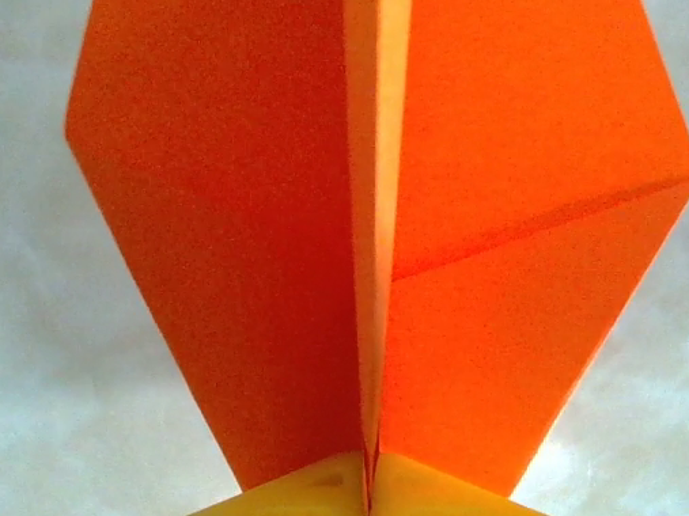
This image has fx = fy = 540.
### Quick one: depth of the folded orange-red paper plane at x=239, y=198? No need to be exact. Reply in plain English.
Around 0.07 m.

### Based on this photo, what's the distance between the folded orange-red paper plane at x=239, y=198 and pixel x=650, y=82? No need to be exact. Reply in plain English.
About 0.06 m, straight-line.

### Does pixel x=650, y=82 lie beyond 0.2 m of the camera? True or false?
False.

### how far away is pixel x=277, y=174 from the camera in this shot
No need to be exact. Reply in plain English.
Its depth is about 0.07 m.

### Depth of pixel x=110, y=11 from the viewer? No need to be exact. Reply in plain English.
It's roughly 0.08 m from the lens.

